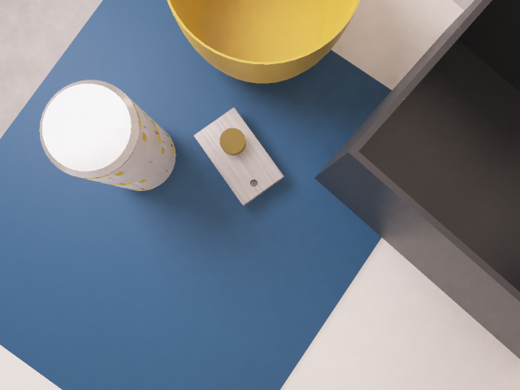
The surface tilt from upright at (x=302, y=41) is 90 degrees.
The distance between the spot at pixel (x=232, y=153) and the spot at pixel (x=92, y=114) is 126 millimetres.
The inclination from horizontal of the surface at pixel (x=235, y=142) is 0 degrees.
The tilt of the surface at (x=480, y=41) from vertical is 0 degrees.
